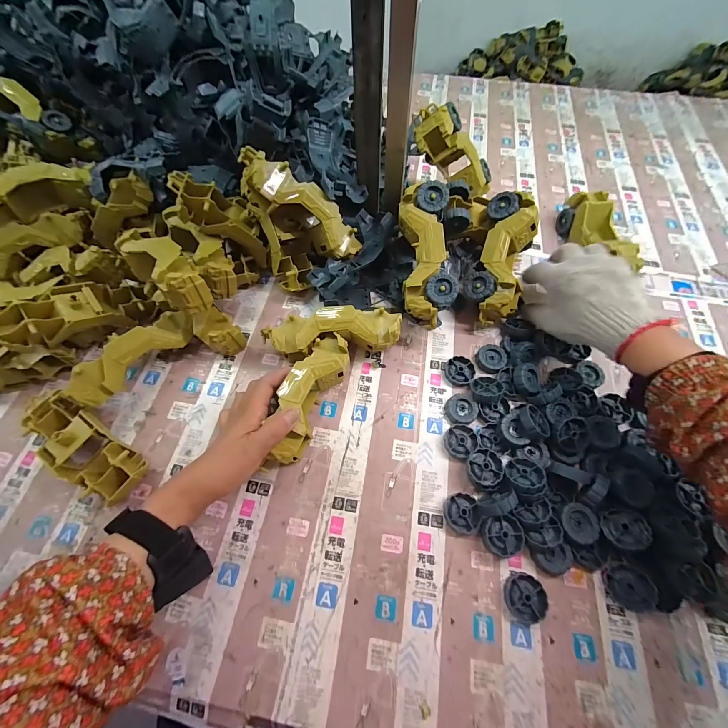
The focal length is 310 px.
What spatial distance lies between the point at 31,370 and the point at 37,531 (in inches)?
8.25

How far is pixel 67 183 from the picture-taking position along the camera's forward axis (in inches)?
17.91

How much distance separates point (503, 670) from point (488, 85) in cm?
105.8

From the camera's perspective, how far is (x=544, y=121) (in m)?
0.675

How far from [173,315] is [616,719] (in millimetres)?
620

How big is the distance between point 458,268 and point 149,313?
46.6 centimetres

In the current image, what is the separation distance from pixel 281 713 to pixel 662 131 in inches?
44.39

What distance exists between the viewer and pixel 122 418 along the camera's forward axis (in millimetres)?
404

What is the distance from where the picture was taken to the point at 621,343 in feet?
1.017

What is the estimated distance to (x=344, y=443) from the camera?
376 mm

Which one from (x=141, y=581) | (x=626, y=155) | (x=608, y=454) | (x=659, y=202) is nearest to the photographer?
(x=141, y=581)

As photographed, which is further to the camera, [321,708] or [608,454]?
[608,454]

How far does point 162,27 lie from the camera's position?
423 millimetres

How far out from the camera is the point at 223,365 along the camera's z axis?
43.0 centimetres

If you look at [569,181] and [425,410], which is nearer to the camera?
[425,410]

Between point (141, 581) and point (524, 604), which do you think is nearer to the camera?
point (141, 581)

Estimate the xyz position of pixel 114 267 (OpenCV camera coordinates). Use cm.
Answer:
(-35.5, -13.7, 44.1)

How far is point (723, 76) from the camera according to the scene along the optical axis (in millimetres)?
1161

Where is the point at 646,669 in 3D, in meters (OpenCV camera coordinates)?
(0.265, 0.287, 0.291)

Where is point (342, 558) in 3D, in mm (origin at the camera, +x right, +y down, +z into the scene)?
(-23, 205, 326)

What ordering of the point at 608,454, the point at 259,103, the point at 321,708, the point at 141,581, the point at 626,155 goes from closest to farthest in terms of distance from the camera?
the point at 141,581, the point at 321,708, the point at 608,454, the point at 259,103, the point at 626,155

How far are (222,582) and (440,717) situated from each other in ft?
0.775

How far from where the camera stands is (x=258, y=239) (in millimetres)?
437
